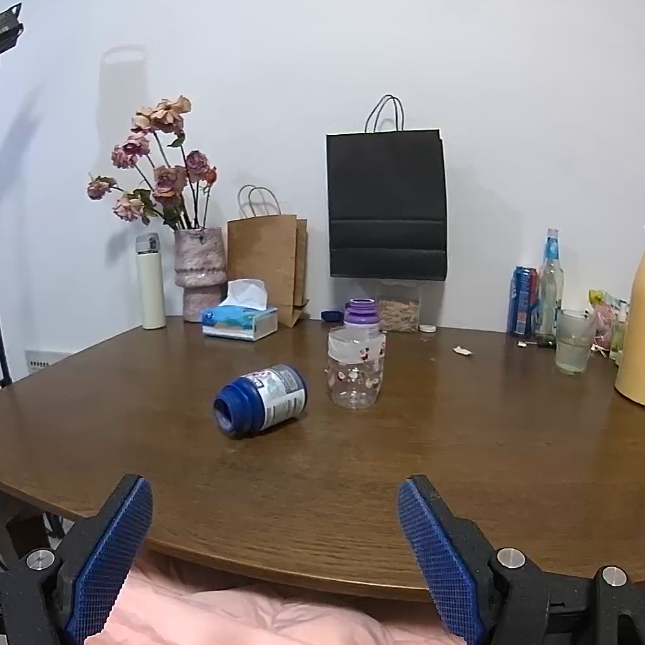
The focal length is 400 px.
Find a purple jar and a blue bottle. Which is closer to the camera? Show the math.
Purple jar: pixel (362, 313), depth ≈ 65.9 cm
Blue bottle: pixel (259, 398), depth ≈ 41.9 cm
Compare the depths: 41.9 < 65.9
Closer to the camera: blue bottle
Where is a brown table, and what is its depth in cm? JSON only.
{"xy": [476, 450], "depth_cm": 38.2}
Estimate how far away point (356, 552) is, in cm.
26.5
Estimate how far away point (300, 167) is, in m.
0.90
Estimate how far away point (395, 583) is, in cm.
23.3
